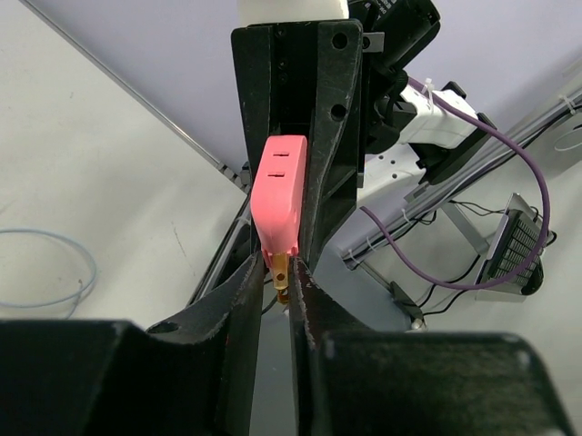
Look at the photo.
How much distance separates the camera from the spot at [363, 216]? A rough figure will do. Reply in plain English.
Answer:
The distance from the camera to the spot at [363, 216] comes out to 85 centimeters.
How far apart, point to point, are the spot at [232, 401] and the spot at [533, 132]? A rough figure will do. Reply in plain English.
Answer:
The estimated distance from the spot at [533, 132] to the spot at [232, 401] is 79 centimeters.
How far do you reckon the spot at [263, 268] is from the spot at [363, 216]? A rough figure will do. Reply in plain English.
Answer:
A straight line from the spot at [263, 268] to the spot at [363, 216] would be 72 centimeters long.
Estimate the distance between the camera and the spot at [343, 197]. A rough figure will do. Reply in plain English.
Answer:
The camera sees the spot at [343, 197] at a depth of 21 centimeters.
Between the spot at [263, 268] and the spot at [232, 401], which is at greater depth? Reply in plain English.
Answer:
From the camera's viewpoint, the farther of the spot at [263, 268] and the spot at [232, 401] is the spot at [263, 268].
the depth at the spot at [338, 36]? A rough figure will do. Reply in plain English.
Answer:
The estimated depth of the spot at [338, 36] from the camera is 17 centimeters.
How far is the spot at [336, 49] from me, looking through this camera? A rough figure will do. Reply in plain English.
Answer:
In this image, the depth of the spot at [336, 49] is roughly 17 centimeters.
